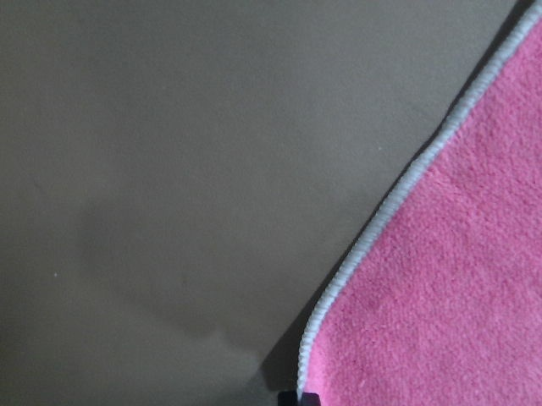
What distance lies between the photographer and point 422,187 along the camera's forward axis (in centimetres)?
16.4

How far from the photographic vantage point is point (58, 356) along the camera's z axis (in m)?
0.170

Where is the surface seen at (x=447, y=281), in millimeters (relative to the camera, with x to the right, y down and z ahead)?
(75, 32, 168)

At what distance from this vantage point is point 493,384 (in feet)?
0.566

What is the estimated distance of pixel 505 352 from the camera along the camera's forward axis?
0.171 meters

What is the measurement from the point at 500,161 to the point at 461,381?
0.318ft

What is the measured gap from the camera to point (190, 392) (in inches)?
6.83

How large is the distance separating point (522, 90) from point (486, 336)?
4.14 inches

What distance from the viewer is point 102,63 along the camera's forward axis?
15.8 cm

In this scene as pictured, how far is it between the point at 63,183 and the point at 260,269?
0.089 m

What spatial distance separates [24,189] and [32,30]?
0.211 ft

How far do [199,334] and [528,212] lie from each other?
149mm

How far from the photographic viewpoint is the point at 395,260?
0.167m

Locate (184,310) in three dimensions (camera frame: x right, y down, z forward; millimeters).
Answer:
(-38, 46, 170)

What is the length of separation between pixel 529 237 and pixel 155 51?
0.174 m

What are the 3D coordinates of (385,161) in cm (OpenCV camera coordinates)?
(4.8, -1.8, 16.6)

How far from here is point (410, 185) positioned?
0.540ft

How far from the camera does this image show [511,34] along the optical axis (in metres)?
0.159
